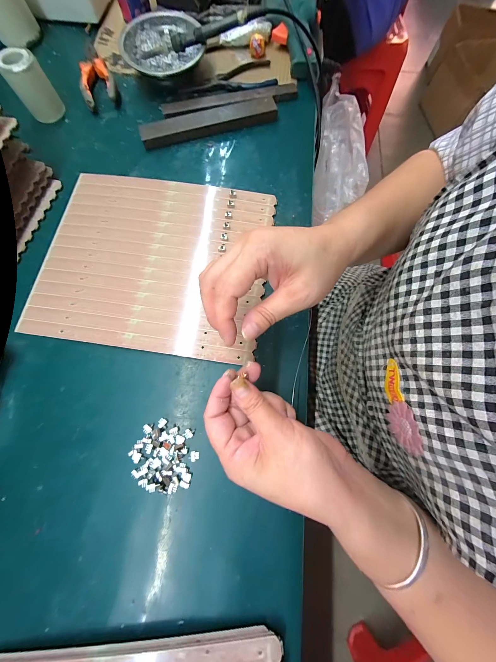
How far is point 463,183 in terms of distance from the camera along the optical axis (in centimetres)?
17.3

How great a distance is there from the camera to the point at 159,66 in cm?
38.5

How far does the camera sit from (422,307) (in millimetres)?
170

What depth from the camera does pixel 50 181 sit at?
0.330m

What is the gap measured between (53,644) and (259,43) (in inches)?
30.59

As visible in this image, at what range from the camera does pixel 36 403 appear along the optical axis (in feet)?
0.866

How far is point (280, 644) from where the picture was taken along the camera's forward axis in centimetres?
19.7

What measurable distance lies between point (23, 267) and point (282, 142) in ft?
1.338

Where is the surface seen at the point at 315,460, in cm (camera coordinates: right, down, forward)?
(4.5, 8.6, 15.8)

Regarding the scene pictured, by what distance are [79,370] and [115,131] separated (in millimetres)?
366

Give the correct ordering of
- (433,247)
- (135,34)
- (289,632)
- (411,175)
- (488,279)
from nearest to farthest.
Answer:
(488,279) < (433,247) < (289,632) < (411,175) < (135,34)

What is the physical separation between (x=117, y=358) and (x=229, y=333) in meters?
0.170

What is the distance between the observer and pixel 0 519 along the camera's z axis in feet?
0.764

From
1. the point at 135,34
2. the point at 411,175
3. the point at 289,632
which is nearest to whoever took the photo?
the point at 289,632

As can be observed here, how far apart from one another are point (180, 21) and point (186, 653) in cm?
76.5

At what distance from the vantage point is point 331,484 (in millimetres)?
155

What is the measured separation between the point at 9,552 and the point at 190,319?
28.1cm

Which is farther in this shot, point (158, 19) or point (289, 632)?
point (158, 19)

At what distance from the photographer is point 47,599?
0.709 feet

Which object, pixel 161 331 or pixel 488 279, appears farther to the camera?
pixel 161 331

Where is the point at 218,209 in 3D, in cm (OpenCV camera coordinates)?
(-4.0, -16.5, 32.2)

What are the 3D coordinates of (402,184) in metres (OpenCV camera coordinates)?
(0.161, -0.153, 0.246)

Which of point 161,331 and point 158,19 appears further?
point 158,19
